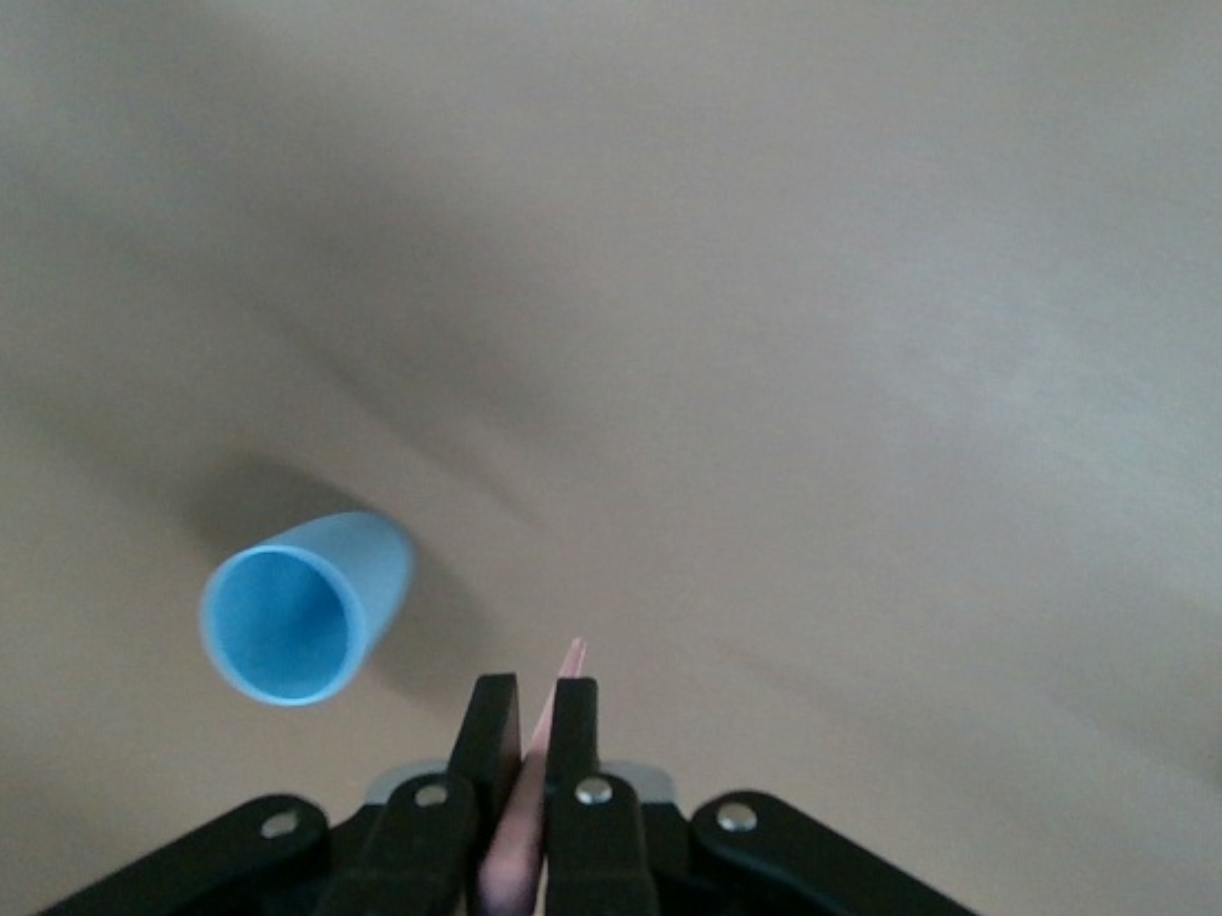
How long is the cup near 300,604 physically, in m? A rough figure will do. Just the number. 0.12
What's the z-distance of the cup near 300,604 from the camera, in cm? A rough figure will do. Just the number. 47
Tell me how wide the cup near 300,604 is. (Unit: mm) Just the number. 76
